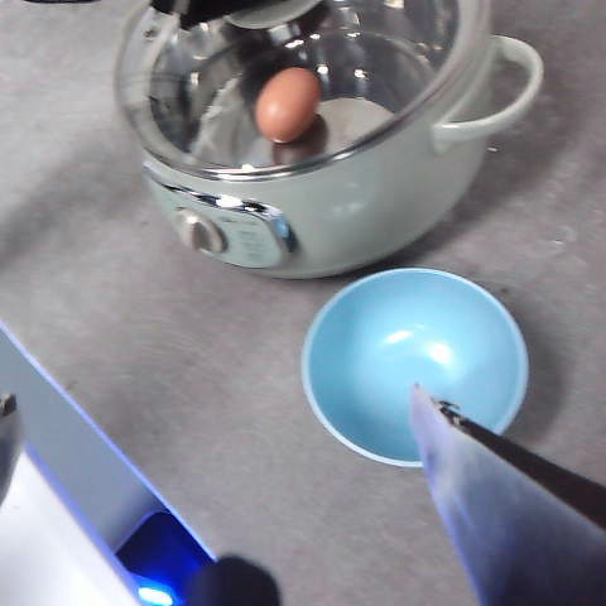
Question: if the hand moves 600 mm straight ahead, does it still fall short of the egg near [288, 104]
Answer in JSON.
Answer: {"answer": false}

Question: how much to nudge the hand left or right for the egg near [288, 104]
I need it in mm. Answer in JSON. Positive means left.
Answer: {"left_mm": -48}

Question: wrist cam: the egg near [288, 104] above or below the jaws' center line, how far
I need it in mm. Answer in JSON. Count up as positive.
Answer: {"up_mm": 57}

